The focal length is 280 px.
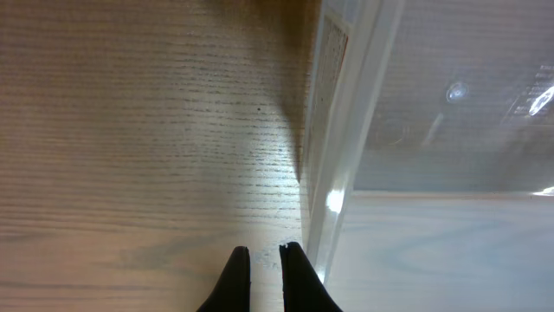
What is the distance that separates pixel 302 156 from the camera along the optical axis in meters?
0.18

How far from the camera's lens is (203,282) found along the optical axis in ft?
0.83

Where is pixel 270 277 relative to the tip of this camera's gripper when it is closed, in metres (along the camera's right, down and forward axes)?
(-0.007, 0.077, 0.161)

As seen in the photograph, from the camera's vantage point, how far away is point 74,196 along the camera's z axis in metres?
0.19

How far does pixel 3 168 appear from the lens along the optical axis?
0.17 m

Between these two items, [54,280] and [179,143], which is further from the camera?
[54,280]

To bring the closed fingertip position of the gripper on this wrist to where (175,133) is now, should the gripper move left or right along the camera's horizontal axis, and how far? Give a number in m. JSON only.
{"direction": "left", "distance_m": 0.061}

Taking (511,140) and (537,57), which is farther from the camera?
(511,140)

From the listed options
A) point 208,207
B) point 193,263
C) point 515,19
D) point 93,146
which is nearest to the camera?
point 515,19

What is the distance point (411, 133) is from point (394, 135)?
0.037 feet

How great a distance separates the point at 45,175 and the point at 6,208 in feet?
0.15

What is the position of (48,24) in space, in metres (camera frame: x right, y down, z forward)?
(-0.110, -0.063, 0.132)

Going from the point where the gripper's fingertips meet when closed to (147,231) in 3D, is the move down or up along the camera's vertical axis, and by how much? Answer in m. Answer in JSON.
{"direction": "down", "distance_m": 0.023}

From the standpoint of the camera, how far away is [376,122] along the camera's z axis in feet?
0.56

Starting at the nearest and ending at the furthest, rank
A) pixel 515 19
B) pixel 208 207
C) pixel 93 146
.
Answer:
pixel 515 19 < pixel 93 146 < pixel 208 207

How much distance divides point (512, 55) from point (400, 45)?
0.217ft

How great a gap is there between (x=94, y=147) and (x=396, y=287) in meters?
0.29

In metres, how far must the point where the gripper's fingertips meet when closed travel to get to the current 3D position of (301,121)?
0.09

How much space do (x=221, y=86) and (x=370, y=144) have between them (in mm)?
99

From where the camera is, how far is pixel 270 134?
174 millimetres

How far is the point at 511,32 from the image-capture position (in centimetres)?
14.7

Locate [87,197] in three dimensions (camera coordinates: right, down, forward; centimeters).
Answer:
(-13.1, 2.8, 19.1)

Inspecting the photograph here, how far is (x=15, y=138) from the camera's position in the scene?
163 mm

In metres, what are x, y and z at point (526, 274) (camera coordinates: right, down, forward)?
(0.252, 0.119, 0.283)

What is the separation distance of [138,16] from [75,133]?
0.268 ft

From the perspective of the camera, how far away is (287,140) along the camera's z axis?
17.7cm

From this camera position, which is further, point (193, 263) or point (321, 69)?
point (193, 263)
